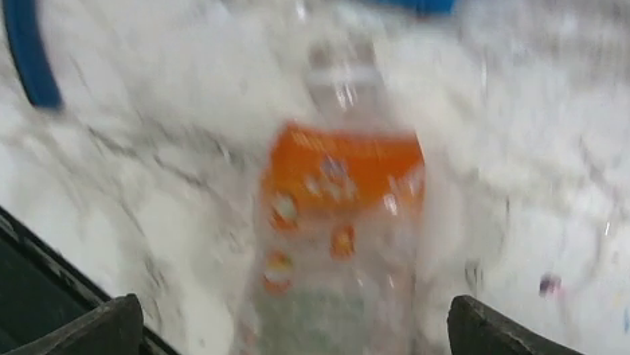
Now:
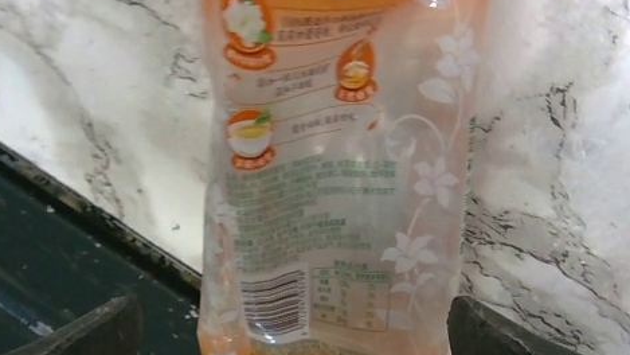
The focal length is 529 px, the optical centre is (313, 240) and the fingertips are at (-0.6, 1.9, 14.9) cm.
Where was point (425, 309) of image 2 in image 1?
out of view
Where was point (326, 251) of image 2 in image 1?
out of view
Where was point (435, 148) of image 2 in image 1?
[390, 292]
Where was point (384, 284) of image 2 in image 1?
out of view
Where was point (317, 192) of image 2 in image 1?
[313, 313]
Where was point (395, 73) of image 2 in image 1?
[366, 244]
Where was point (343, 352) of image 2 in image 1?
out of view
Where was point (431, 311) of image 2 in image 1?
out of view
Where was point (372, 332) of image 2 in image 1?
out of view
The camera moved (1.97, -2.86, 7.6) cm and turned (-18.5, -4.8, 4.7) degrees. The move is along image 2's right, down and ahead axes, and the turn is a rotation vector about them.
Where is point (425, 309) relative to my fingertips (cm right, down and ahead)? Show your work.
Same point in image 1: out of view, so can't triangulate
Depth ≈ 16.4 cm
Right of the camera = (x − centre x) × depth / focal length = (425 − 313) × 16.4 / 529 = 3.5 cm
Down from the camera = (y − centre y) × depth / focal length = (309 − 240) × 16.4 / 529 = 2.1 cm
Offset = (right, down, depth) − fingertips = (3.5, 2.1, 16.4) − (-0.6, 1.9, 14.9) = (4.1, 0.2, 1.5) cm
Is that point where the fingertips would close? maybe
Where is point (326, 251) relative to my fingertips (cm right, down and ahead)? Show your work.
Same point in image 1: out of view, so can't triangulate
Depth ≈ 15.6 cm
Right of the camera = (x − centre x) × depth / focal length = (326 − 313) × 15.6 / 529 = 0.4 cm
Down from the camera = (y − centre y) × depth / focal length = (251 − 240) × 15.6 / 529 = 0.3 cm
Offset = (right, down, depth) − fingertips = (0.4, 0.3, 15.6) − (-0.6, 1.9, 14.9) = (1.0, -1.6, 0.7) cm
Is that point where the fingertips would close? no
